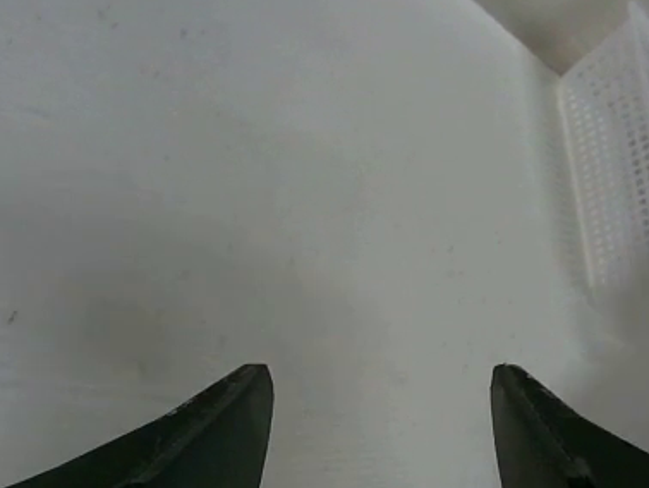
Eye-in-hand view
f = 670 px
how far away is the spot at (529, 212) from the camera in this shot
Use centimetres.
Estimated at 60.3 cm.
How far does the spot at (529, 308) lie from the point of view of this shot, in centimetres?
Close to 55.4 cm.
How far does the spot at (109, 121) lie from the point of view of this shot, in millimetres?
Roughly 314 mm from the viewpoint.
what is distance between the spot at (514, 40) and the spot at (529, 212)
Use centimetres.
Roughly 19.3 cm in a straight line.
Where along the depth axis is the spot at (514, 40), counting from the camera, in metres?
0.681 m from the camera.
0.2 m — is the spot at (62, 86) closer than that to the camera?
nope
